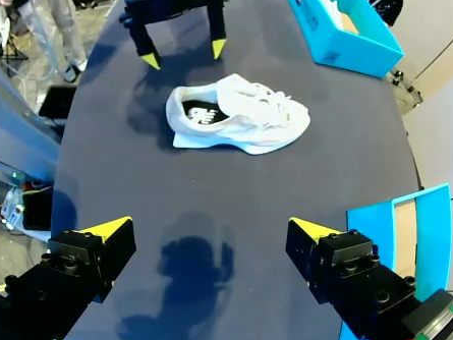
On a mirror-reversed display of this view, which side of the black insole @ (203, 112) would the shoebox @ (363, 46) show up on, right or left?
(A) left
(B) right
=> (A) left
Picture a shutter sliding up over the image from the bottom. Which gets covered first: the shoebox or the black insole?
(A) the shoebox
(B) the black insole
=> (B) the black insole
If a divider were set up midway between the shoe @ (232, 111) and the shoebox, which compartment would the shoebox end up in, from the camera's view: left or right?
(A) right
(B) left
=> (A) right
